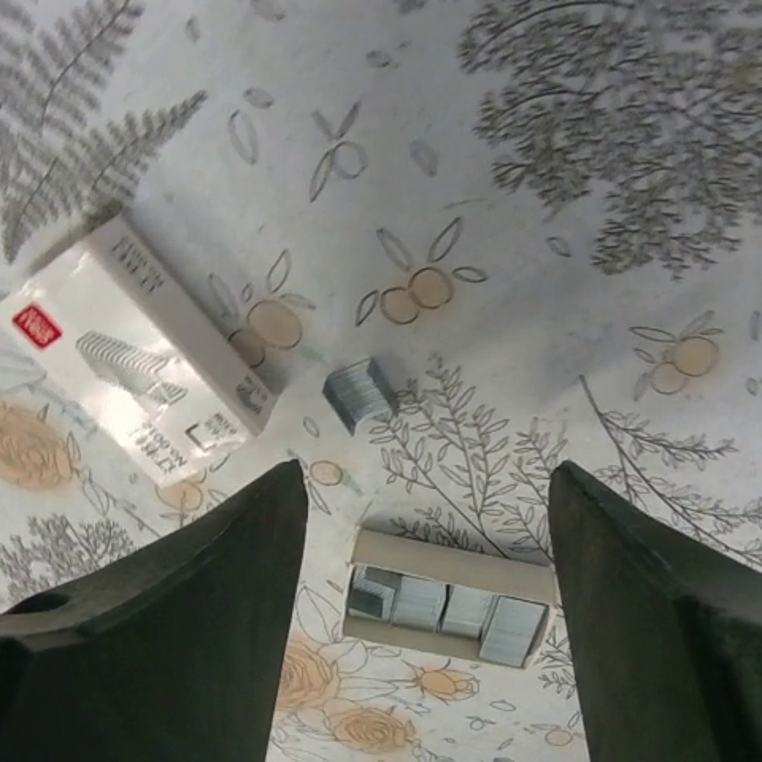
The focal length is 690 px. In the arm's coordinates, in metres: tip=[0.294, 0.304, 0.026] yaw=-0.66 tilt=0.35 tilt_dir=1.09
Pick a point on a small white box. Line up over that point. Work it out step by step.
Small white box: pixel (107, 321)
Going straight down, the gripper lands at: (431, 420)
Error right in the picture ≈ -0.065 m
Error up in the picture ≈ 0.033 m
Picture right, in the arm's axes = (cos(yaw), sin(yaw)) = (cos(-0.66), sin(-0.66)) = (0.790, -0.613)
Picture up, in the arm's axes = (-sin(yaw), cos(yaw)) = (0.613, 0.790)
Move = error right * picture right + error up * picture up = -0.065 * (0.790, -0.613) + 0.033 * (0.613, 0.790) = (-0.031, 0.066) m
Target = tip + move = (0.294, 0.304) + (-0.031, 0.066) = (0.263, 0.370) m
Length of the move = sqrt((-0.031)^2 + 0.066^2) = 0.073 m
Lined up already (within 0.02 m)? 0.073 >= 0.02, so no
